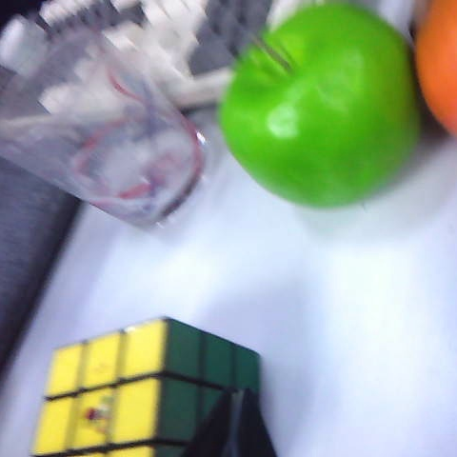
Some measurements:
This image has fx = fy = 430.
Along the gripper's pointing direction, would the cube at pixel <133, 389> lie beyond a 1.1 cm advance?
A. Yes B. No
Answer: A
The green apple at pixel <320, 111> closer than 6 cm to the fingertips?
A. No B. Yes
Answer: A
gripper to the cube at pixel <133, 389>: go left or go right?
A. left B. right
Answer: A
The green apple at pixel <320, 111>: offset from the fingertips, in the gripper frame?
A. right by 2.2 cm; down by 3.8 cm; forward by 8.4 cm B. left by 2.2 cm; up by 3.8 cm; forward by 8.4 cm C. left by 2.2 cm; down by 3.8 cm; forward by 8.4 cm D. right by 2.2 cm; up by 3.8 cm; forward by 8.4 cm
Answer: D
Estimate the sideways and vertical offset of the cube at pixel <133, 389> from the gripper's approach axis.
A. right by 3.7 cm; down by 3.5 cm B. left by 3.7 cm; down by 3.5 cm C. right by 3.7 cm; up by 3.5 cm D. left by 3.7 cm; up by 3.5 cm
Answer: B
